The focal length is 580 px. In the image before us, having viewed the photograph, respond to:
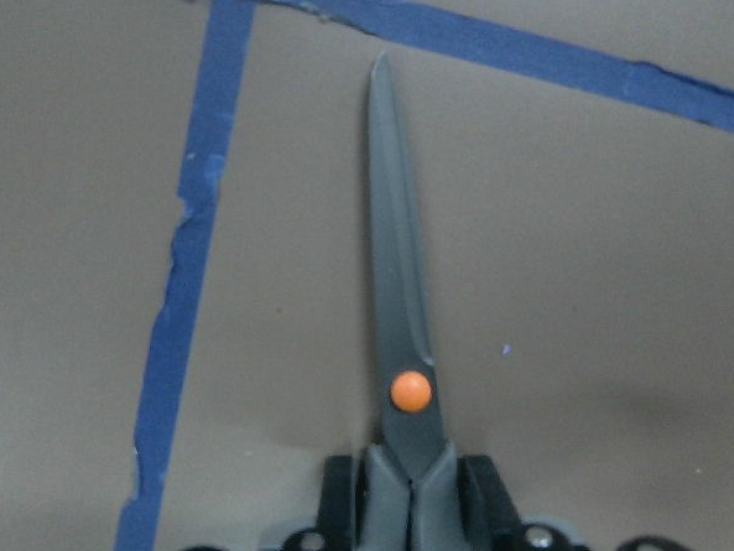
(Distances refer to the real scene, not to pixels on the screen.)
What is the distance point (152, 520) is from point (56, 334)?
0.05 metres

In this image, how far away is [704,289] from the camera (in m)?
0.15

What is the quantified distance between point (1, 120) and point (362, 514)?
126 millimetres

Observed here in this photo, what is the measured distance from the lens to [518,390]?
0.15 m

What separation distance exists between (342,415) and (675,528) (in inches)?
4.04

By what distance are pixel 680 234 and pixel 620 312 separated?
0.03 m

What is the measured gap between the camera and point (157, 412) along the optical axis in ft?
0.48

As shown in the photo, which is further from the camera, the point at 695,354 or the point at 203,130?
the point at 695,354

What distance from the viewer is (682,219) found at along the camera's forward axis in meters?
0.15

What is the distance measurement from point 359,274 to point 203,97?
0.185 ft

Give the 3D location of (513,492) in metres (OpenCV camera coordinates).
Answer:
(0.040, 0.060, 0.157)

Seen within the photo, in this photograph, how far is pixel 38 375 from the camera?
0.463 ft

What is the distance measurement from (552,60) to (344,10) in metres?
0.05

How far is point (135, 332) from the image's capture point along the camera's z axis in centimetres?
14.2

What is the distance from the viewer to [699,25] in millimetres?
144

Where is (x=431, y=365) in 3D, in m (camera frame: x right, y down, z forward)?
(0.016, 0.023, 0.144)

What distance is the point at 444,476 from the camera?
0.14m

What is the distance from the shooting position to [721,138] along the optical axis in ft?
0.49

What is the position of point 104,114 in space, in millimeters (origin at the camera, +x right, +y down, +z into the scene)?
(-61, -38, 134)
